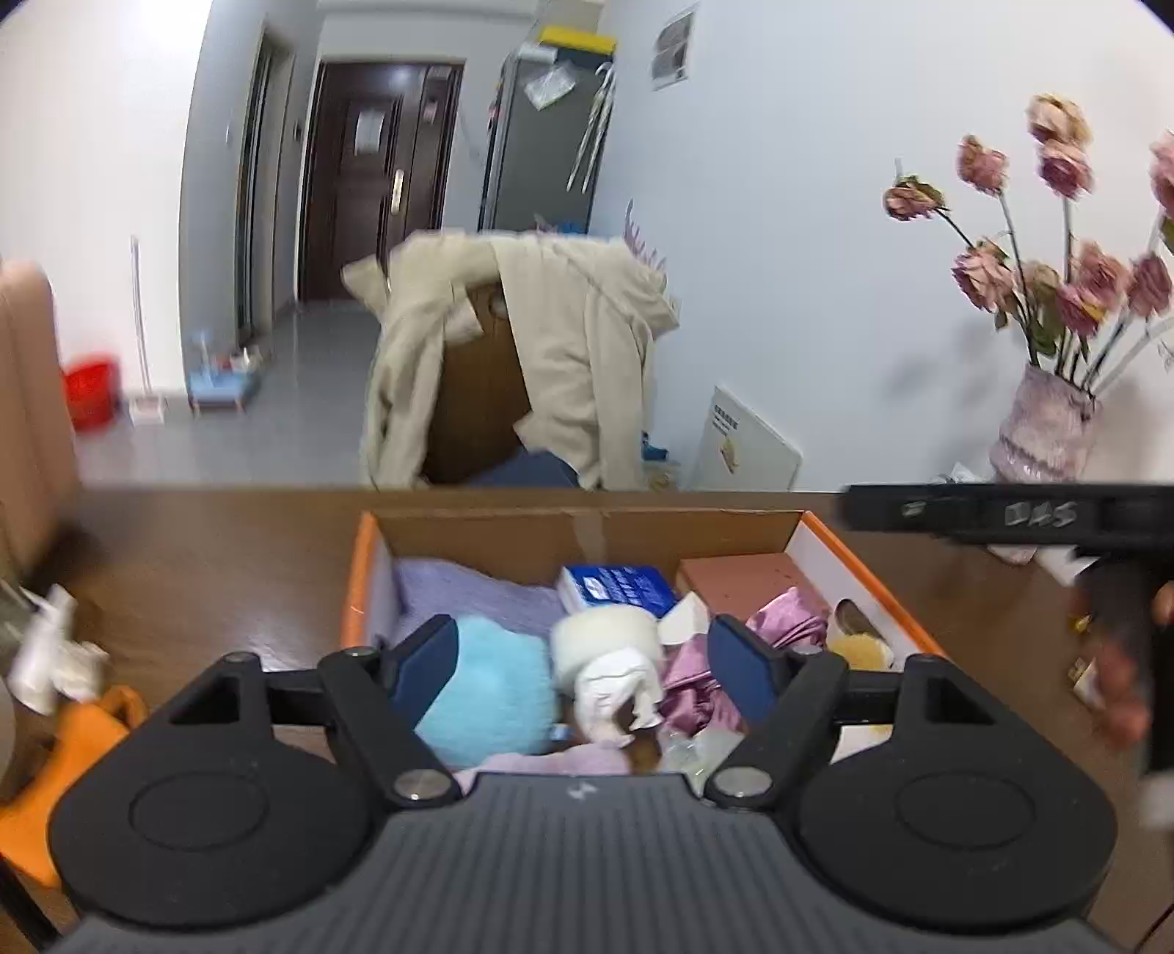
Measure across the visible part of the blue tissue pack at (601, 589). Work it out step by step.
True size: about 8.3 cm
Edges: (555, 586), (676, 594)
Size in the image = sqrt((676 - 555)^2 + (594 - 586)^2) = 121 px
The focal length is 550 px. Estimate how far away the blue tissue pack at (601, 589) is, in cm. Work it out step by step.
Depth = focal length * true size / size in the image = 550 * 8.3 / 121 = 37.7 cm
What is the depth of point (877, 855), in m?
0.042
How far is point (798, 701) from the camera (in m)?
0.079
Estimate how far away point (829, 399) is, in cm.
104.3
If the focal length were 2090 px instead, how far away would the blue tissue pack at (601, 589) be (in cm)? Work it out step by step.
Depth = focal length * true size / size in the image = 2090 * 8.3 / 121 = 143.4 cm
